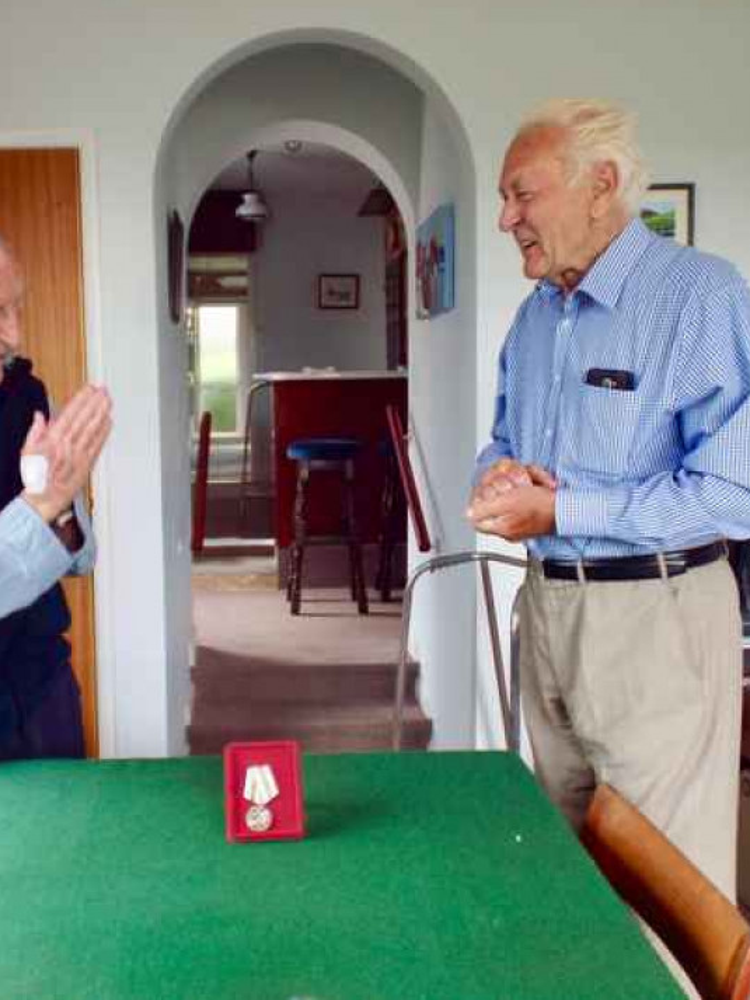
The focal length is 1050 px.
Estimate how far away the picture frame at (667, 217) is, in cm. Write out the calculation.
Endpoints: (680, 182), (680, 243)
True size ≈ 17.1 cm
Size in pixels = 243 - 182 = 61 px
Distance from the camera = focal length × true size / size in pixels = 1050 × 17.1 / 61 = 294.3 cm
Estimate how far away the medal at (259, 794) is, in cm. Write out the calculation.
Endpoints: (261, 763), (261, 833)
True size ≈ 8.4 cm
Size in pixels = 833 - 763 = 70 px
Distance from the camera = focal length × true size / size in pixels = 1050 × 8.4 / 70 = 126.0 cm
